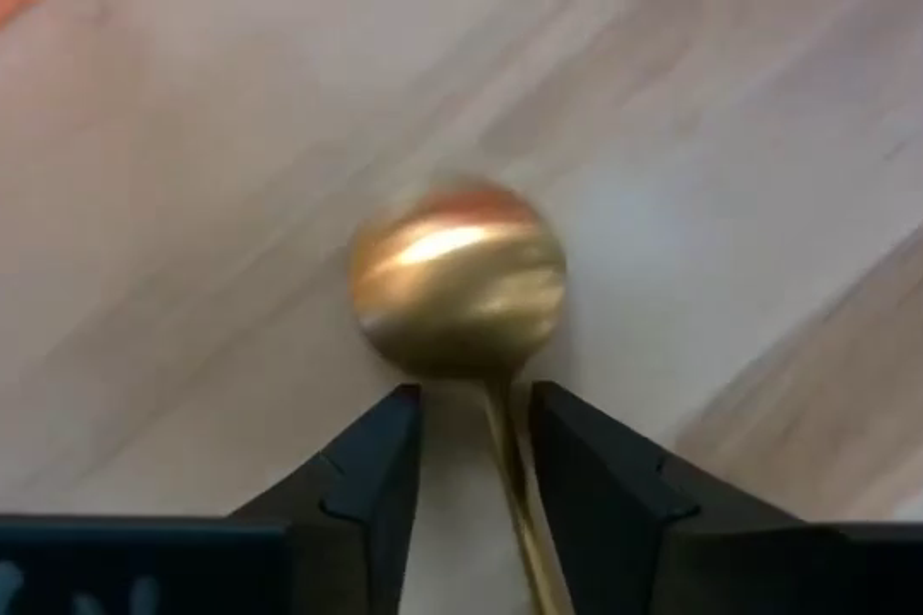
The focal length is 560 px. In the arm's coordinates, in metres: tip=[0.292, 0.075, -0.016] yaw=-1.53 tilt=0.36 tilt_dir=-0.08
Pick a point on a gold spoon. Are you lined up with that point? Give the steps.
Gold spoon: at (464, 308)
Going straight down, the gripper lands at: (483, 408)
Offset right in the image ~ -0.005 m
Offset up in the image ~ 0.019 m
Image right, in the arm's axes = (cos(yaw), sin(yaw)) = (cos(-1.53), sin(-1.53)) = (0.041, -0.999)
Image up, in the arm's axes = (-sin(yaw), cos(yaw)) = (0.999, 0.041)
Move = offset right * image right + offset up * image up = -0.005 * (0.041, -0.999) + 0.019 * (0.999, 0.041) = (0.019, 0.006) m
Goal = tip + move = (0.292, 0.075) + (0.019, 0.006) = (0.311, 0.081) m
Length of the move = sqrt(0.019**2 + 0.006**2) = 0.01992 m
Lined up (within 0.02 m)? 0.01992 < 0.02, so yes
